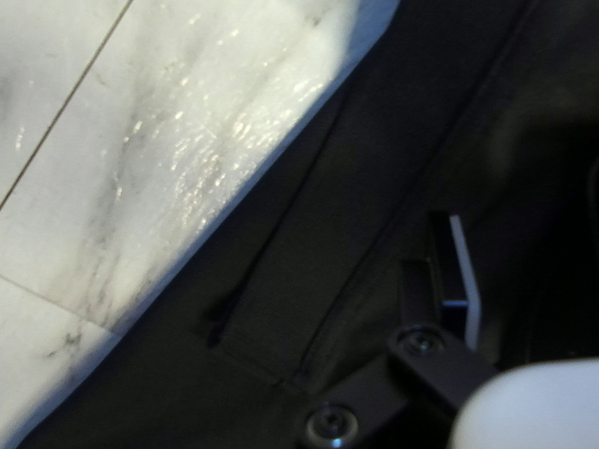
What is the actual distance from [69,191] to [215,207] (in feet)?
0.143

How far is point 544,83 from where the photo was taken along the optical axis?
0.466 feet

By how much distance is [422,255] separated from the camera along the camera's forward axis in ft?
0.577

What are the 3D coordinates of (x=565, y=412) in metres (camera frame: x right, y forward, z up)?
(0.033, 0.066, -0.023)

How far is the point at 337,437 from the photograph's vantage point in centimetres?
8.9

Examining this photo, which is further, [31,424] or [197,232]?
[31,424]

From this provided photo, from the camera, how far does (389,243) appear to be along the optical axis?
0.572 ft

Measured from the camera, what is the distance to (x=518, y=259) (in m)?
0.177

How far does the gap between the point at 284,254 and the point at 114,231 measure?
0.055 metres

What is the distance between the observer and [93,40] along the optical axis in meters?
0.164

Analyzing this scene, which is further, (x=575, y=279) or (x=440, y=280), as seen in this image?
(x=575, y=279)

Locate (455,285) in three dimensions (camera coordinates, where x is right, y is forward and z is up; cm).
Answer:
(3.1, 10.9, -1.2)

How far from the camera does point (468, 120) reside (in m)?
0.150

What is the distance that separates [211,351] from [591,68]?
0.146 meters

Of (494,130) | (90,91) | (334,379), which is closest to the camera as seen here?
(494,130)

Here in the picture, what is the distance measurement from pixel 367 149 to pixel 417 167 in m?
0.015

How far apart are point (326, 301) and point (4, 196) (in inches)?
4.05

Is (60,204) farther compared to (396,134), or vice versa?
(60,204)

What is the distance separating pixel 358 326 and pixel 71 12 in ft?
0.407

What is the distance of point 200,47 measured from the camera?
0.163m

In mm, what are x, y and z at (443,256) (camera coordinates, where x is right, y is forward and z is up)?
(31, 118, -7)

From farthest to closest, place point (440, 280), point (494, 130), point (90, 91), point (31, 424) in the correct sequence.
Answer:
point (31, 424), point (90, 91), point (494, 130), point (440, 280)

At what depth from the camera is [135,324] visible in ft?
0.653
